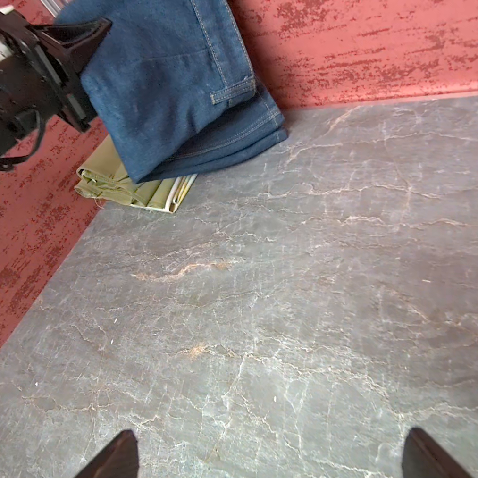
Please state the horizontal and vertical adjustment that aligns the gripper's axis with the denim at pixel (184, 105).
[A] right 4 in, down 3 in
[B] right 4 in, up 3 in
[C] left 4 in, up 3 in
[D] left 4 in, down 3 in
C
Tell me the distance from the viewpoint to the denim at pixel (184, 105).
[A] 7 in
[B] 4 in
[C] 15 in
C
